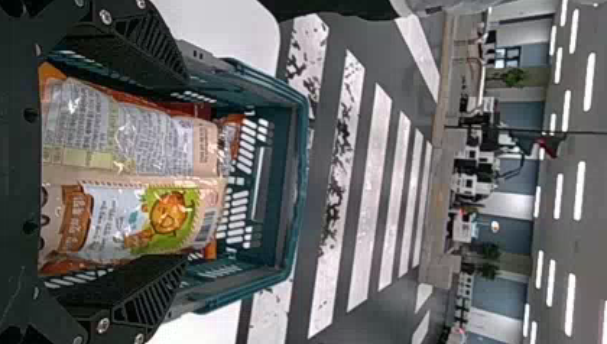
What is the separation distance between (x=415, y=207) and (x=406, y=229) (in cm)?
54.6

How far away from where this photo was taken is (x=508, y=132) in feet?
17.73

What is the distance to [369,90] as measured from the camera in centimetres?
293.7

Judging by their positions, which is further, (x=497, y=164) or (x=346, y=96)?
(x=497, y=164)

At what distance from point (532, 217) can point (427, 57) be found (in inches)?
432.81

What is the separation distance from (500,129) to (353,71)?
4.20 metres

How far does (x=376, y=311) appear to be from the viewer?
149.63 inches

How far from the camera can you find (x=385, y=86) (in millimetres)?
3321

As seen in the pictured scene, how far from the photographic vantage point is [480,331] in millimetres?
12396

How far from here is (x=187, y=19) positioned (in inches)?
16.73

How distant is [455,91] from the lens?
7258 millimetres

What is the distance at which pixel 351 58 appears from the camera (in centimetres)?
255.0

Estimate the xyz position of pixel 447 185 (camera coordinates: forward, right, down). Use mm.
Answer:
(6967, 3205, 306)

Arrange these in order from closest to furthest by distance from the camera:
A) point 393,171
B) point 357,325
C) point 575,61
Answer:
point 357,325 < point 393,171 < point 575,61

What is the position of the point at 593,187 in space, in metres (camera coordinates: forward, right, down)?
(5.809, 5.419, 0.284)

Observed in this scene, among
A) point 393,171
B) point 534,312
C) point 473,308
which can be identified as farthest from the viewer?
point 473,308

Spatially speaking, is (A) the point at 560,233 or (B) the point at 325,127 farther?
(A) the point at 560,233

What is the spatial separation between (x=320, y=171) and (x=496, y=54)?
13.73 m

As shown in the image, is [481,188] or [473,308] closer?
[481,188]

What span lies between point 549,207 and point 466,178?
12.834 feet

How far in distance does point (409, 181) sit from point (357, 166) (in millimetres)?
2068

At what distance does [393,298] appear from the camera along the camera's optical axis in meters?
4.48

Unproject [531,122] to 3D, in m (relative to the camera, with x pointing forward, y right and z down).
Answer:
(11.946, 8.764, -1.925)
